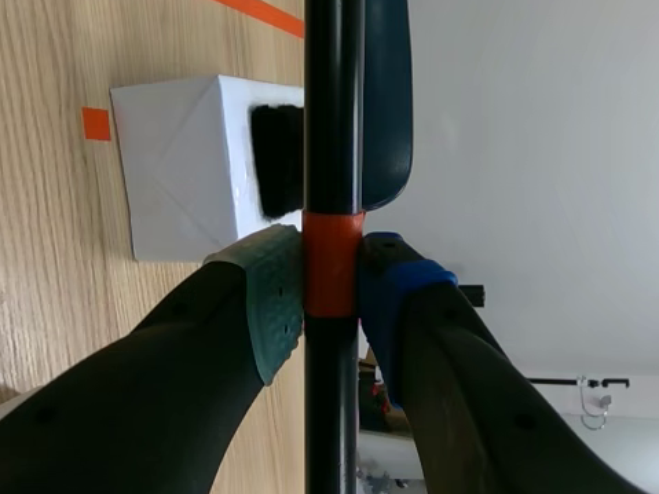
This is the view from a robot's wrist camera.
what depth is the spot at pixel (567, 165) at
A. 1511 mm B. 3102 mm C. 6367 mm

A. 1511 mm

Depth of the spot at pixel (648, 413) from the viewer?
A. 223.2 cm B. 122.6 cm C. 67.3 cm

A. 223.2 cm

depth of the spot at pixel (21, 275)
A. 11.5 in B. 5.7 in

A. 11.5 in

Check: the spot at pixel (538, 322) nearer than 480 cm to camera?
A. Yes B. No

A. Yes

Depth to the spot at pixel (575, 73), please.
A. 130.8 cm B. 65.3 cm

A. 130.8 cm

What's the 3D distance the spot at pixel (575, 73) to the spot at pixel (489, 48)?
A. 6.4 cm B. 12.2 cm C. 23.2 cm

C. 23.2 cm

